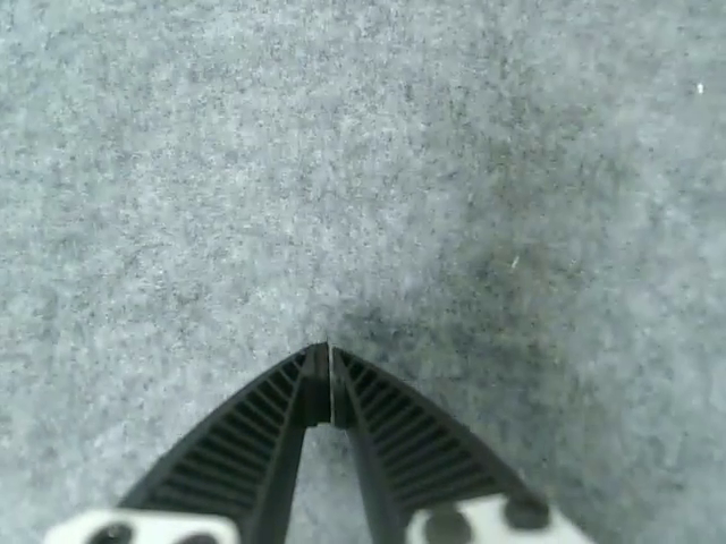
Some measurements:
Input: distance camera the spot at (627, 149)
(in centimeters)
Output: That's 16.6 cm.
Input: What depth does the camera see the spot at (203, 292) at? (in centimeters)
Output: The camera is 15.8 cm from the spot at (203, 292).
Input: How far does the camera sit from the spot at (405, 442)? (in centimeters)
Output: Close to 9.6 cm.
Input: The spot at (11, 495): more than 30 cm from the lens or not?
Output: no
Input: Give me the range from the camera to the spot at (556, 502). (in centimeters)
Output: The depth is 14.1 cm.
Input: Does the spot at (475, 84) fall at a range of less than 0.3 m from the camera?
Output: yes
